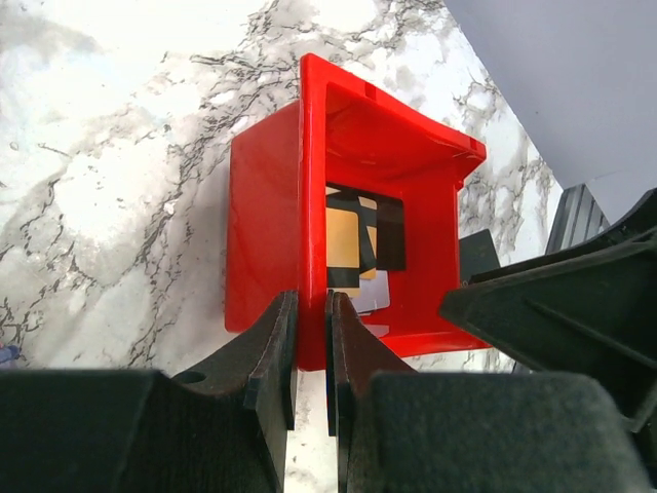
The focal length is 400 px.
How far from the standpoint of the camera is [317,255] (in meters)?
0.145

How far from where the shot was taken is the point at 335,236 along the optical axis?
240 millimetres

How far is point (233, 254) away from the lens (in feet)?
0.659

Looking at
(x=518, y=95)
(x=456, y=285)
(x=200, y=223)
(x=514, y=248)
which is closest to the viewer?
(x=200, y=223)

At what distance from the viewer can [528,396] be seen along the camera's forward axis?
0.032 metres

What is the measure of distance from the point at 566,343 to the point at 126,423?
16.7 centimetres

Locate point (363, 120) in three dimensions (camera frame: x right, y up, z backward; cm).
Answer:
(1.5, 6.2, -19.1)

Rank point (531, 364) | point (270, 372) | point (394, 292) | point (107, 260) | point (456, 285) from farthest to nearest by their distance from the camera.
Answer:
point (394, 292) → point (456, 285) → point (107, 260) → point (531, 364) → point (270, 372)

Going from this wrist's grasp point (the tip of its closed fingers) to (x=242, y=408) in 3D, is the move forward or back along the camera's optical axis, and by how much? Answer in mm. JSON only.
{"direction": "back", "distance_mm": 92}

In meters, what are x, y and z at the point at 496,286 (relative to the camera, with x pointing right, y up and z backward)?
(0.069, -0.015, -0.169)

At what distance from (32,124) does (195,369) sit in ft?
0.564

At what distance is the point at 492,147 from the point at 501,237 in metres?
0.099

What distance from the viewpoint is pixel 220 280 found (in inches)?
8.74

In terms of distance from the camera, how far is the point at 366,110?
18.2 centimetres

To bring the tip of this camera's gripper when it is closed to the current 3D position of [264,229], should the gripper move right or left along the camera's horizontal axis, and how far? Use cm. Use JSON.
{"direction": "left", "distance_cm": 2.4}

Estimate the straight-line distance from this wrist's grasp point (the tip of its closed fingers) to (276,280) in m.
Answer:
0.028

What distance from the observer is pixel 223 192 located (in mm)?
233

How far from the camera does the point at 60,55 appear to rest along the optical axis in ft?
0.638

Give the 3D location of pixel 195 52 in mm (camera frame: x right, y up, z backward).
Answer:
(-81, 118, -238)

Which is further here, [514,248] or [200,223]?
[514,248]

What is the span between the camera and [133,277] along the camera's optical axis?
19.6 cm

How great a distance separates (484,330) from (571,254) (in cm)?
10.1

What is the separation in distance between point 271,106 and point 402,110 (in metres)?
0.107

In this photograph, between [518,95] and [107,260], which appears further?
[518,95]

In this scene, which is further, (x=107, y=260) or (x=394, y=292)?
(x=394, y=292)

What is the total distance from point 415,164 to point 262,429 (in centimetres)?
21.0

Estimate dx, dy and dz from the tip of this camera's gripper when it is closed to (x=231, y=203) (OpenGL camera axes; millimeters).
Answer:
(-45, 43, -57)
